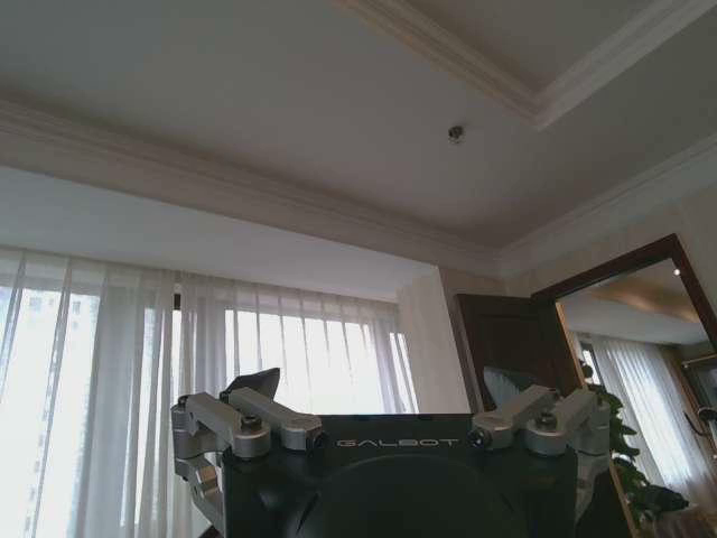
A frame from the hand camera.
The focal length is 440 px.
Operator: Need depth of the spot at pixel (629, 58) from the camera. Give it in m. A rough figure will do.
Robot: Roughly 1.7 metres.
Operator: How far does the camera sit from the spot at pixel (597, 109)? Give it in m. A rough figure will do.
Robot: Roughly 2.0 metres.
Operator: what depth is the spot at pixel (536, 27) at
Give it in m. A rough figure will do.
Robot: Roughly 1.7 metres.
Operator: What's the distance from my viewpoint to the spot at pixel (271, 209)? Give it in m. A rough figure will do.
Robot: Roughly 2.1 metres.
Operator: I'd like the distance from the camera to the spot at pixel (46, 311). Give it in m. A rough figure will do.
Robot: Roughly 2.2 metres.
